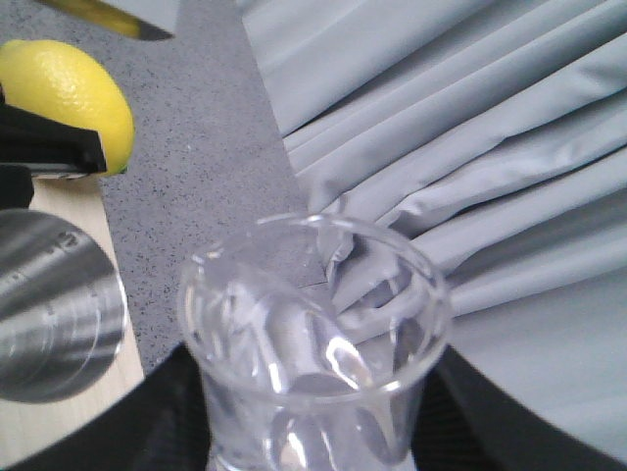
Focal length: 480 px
Q: What is the true 3D distance from point (579, 186) to point (550, 193)? (in inches)
A: 1.0
Q: Less than 8.7in between the lens and point (500, 306)? Reply YES or NO.
A: NO
Q: Depth check: which is nearer the camera, point (177, 260) or point (455, 421)?
A: point (455, 421)
Q: Of point (550, 193) and point (397, 109), which sits deeper in the scene?
A: point (397, 109)
